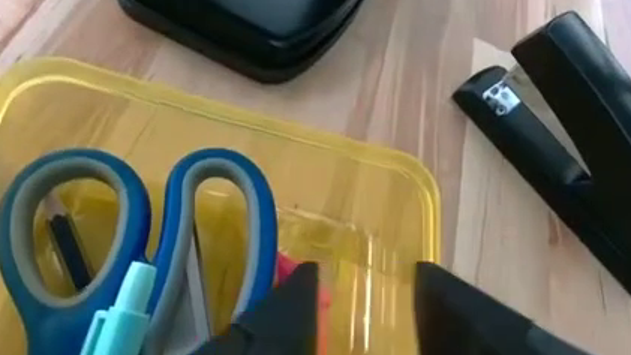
Of the point at (x=454, y=289) and the supply box at (x=222, y=114), the one sitting further away is the supply box at (x=222, y=114).
The point at (x=603, y=300) is at a depth of 18.5cm.
From the look of it, the point at (x=456, y=331) is 7.7cm from the camera.
As for the point at (x=227, y=219) and the point at (x=168, y=271), the farther away is the point at (x=227, y=219).
Along the camera's viewing axis, the point at (x=276, y=75) is 18.3cm out.
